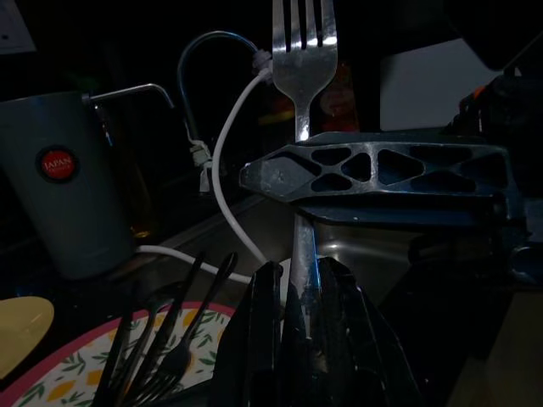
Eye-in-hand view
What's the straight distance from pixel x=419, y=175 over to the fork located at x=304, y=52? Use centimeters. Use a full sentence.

A string stretched from pixel x=419, y=175 to the fork located at x=304, y=52 would measure 7.1 centimeters.

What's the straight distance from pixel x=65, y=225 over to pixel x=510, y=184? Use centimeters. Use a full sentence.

A string stretched from pixel x=65, y=225 to pixel x=510, y=184 would measure 46.4 centimeters.

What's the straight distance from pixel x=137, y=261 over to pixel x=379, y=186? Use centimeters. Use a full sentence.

A string stretched from pixel x=137, y=261 to pixel x=379, y=186 would measure 46.9 centimeters.

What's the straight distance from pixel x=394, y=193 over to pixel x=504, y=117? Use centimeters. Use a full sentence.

A string stretched from pixel x=394, y=193 to pixel x=504, y=117 would measure 5.2 centimeters.

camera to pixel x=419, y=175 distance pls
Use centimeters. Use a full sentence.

The estimated depth of pixel x=419, y=175 from the camera is 9.4 centimeters.

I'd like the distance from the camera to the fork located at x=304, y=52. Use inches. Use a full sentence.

The fork located at x=304, y=52 appears at a camera distance of 5.2 inches.

